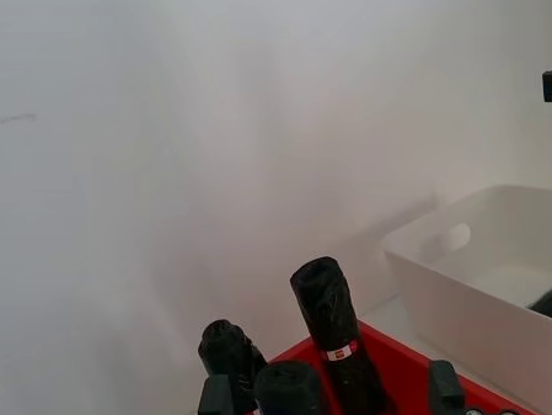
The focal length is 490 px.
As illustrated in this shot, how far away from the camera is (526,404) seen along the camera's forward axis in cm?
39.4

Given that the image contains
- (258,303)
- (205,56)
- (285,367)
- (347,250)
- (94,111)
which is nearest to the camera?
(285,367)

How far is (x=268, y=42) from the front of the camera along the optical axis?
523 millimetres

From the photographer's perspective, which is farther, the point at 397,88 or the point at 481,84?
the point at 481,84

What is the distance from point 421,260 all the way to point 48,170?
1.328ft

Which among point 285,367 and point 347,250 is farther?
point 347,250

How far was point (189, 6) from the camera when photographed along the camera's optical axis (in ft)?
1.59

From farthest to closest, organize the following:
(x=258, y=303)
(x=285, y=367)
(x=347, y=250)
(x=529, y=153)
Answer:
(x=529, y=153) → (x=347, y=250) → (x=258, y=303) → (x=285, y=367)

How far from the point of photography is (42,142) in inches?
17.68

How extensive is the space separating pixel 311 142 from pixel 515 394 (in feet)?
1.09

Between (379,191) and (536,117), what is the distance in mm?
302

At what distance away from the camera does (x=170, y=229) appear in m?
0.51

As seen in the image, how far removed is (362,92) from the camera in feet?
1.89

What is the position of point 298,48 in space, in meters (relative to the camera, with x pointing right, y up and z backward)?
(0.025, 0.173, -0.536)

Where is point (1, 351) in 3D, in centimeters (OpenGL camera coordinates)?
(-25.2, -13.3, -45.6)

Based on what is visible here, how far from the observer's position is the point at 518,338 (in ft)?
1.19

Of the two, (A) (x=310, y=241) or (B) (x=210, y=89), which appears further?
(A) (x=310, y=241)

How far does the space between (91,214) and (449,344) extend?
375 millimetres

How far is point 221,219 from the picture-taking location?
0.53 m

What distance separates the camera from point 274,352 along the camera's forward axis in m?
0.58

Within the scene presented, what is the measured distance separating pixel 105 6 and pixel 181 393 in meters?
0.40

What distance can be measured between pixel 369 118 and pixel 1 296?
0.43 meters

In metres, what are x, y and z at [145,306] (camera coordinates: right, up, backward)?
(-0.134, -0.102, -0.507)
